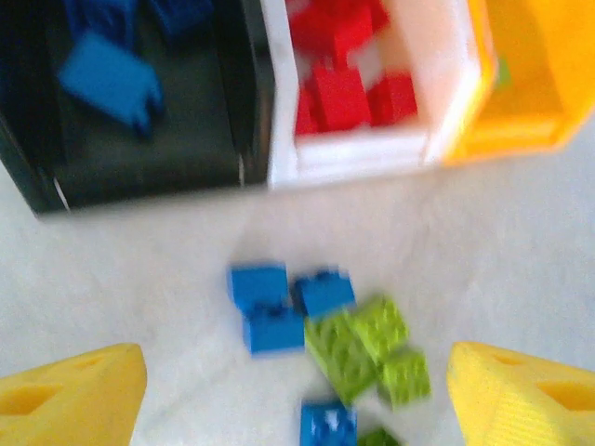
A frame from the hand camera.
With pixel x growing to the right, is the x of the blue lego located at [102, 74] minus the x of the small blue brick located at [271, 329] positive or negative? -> negative
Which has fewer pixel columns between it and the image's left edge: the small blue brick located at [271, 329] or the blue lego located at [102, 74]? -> the blue lego
